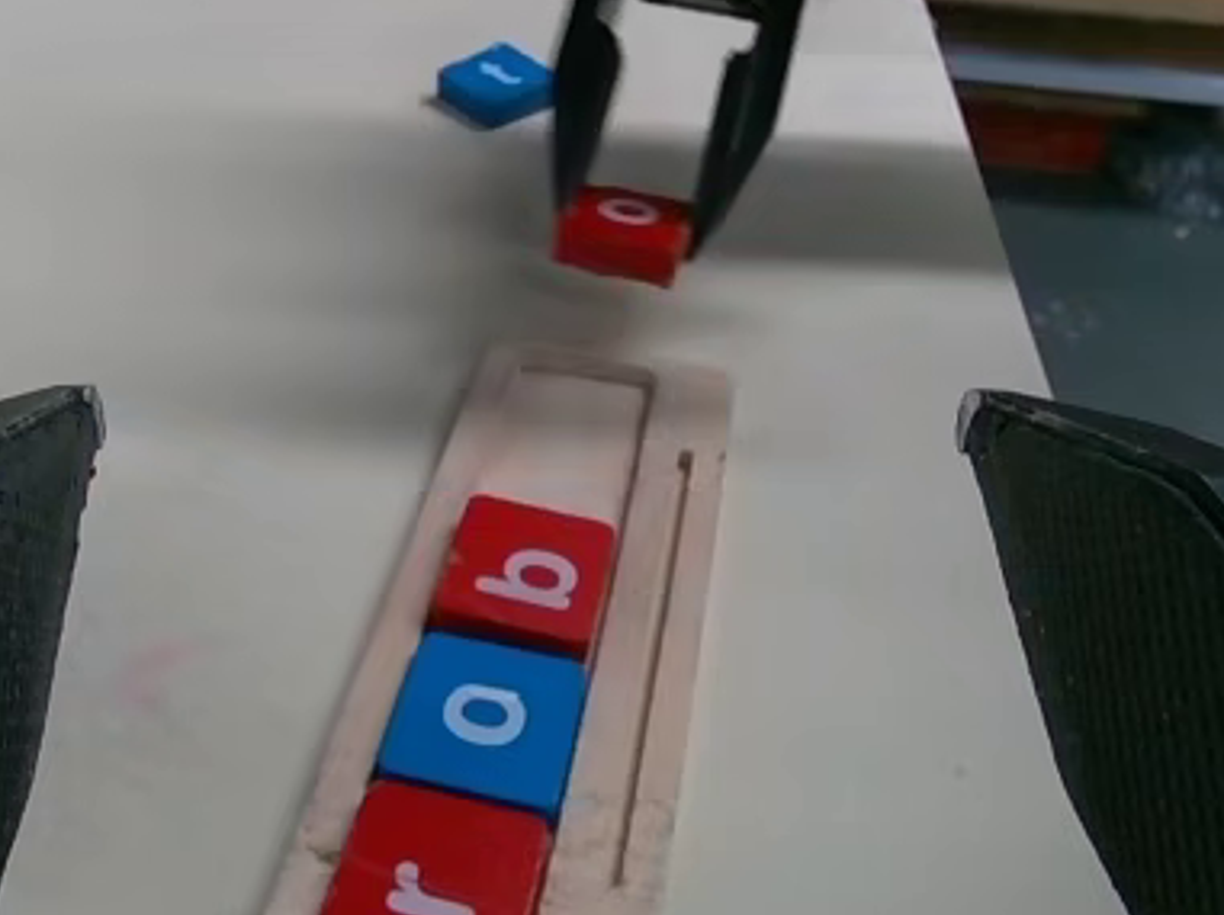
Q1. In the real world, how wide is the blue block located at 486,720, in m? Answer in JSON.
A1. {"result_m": 0.033}

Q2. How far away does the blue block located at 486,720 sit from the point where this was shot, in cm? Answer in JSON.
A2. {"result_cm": 22.8}

